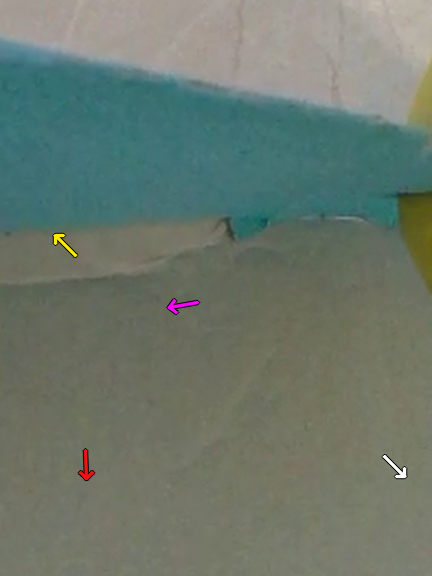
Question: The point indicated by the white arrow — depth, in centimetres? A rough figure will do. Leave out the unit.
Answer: 14

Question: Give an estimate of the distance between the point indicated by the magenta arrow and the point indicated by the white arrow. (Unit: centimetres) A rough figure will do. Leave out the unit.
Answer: 4

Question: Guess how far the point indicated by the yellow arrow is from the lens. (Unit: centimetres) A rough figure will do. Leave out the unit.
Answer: 14

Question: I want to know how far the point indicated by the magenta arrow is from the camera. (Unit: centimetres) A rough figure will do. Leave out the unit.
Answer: 14

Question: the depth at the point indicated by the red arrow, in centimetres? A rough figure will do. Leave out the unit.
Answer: 13

